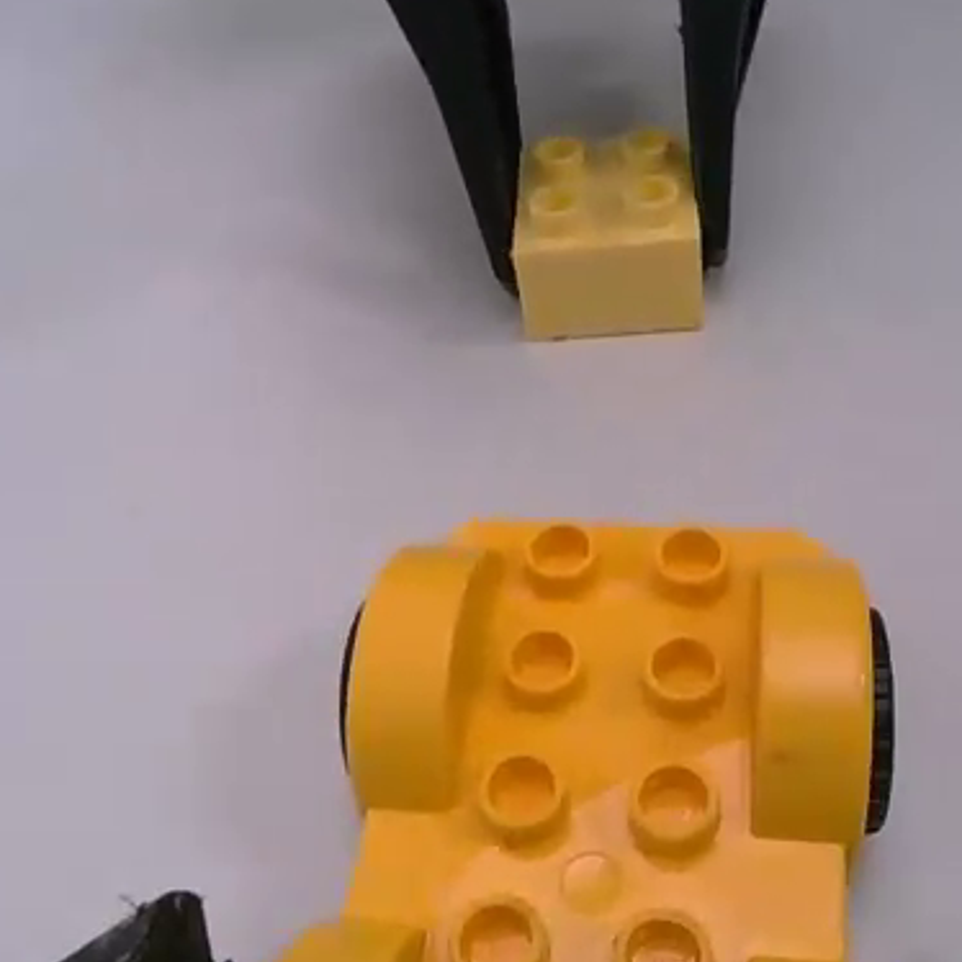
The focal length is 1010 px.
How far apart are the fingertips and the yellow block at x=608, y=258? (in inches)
~4.7 inches

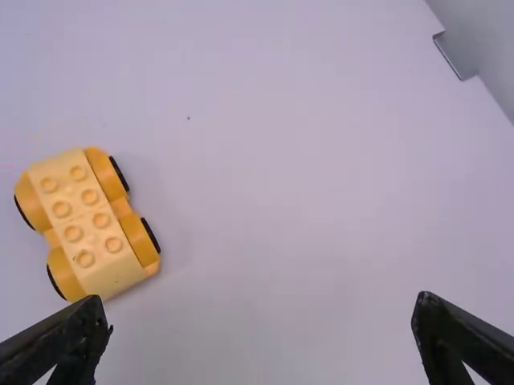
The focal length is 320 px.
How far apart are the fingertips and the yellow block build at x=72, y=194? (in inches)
~5.5 inches

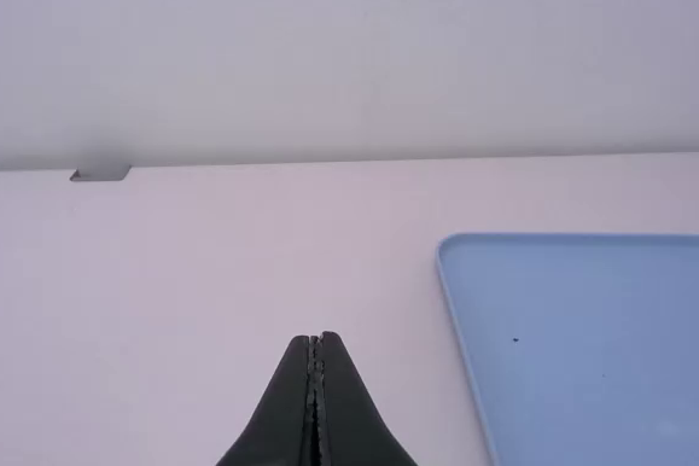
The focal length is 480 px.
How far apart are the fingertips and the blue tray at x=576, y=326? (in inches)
~12.9 inches

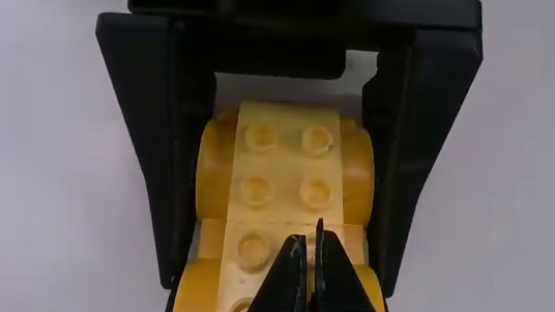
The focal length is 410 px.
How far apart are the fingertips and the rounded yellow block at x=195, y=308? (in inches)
~1.2 inches

